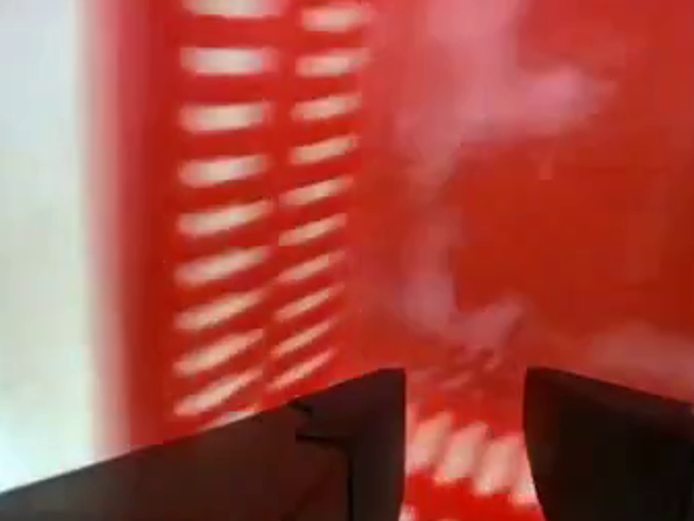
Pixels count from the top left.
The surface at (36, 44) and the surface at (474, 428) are 146 mm apart.
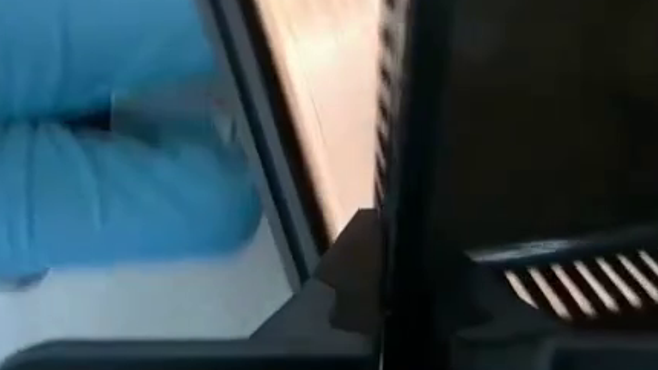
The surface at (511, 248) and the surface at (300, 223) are 96 mm apart.
